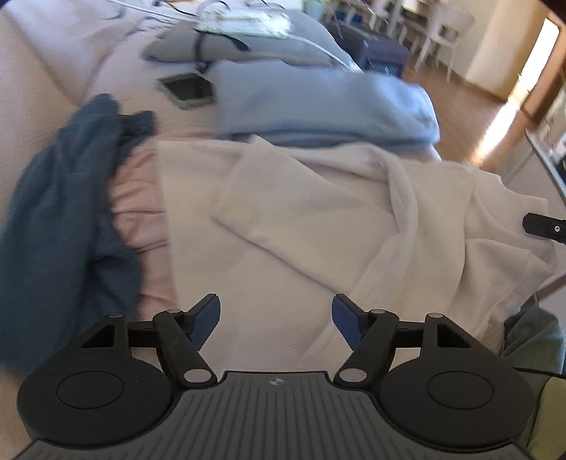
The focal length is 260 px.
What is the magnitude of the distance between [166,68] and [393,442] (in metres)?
0.571

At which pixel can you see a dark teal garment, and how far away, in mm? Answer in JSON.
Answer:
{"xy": [63, 197], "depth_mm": 180}

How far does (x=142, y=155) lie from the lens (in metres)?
0.253

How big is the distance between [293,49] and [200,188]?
38.0cm

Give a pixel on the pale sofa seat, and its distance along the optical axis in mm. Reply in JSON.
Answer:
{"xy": [132, 85], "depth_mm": 378}

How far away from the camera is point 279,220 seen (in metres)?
0.239

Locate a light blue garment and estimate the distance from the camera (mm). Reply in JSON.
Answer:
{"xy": [318, 103], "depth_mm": 290}

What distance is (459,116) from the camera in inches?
56.94

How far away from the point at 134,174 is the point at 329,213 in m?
0.198

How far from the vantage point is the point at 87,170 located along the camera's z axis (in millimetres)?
199

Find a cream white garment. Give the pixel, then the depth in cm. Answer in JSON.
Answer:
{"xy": [318, 219], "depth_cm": 24.1}

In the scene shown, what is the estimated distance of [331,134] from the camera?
28.1 centimetres

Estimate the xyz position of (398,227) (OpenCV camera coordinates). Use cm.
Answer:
(12.1, -1.0, 24.0)

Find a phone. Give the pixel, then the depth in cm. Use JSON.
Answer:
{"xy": [187, 88], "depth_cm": 37.3}

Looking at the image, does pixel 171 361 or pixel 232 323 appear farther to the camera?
pixel 232 323

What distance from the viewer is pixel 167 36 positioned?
0.390 meters

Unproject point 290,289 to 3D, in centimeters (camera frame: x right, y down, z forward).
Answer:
(1.3, 4.3, 21.7)

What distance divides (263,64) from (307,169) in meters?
0.186

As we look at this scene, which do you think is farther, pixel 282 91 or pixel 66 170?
pixel 282 91

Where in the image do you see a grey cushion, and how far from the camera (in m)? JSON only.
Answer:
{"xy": [247, 42], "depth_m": 0.399}

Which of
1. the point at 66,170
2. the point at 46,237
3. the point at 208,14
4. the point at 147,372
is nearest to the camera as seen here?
the point at 147,372

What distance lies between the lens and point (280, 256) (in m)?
0.226

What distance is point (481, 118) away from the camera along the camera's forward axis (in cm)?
160.4
